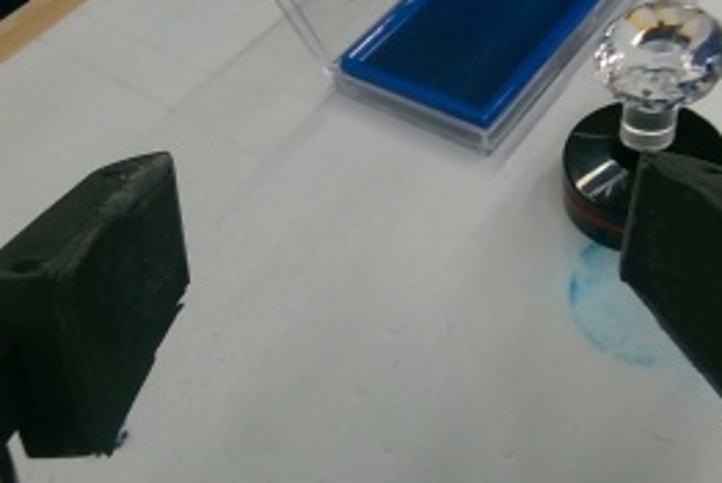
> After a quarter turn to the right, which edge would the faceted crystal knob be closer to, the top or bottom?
Bottom.
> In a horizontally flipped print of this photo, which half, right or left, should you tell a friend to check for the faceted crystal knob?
Left.
